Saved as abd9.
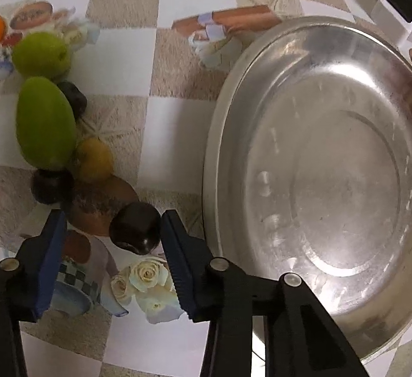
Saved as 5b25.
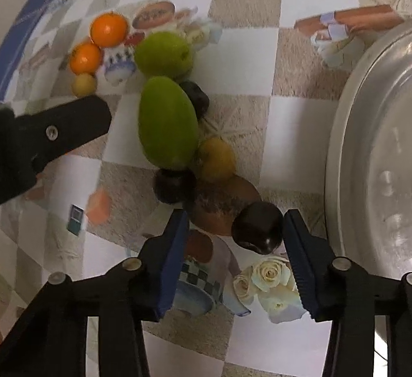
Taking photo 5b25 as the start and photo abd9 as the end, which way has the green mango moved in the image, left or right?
left

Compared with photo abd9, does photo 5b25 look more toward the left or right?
left

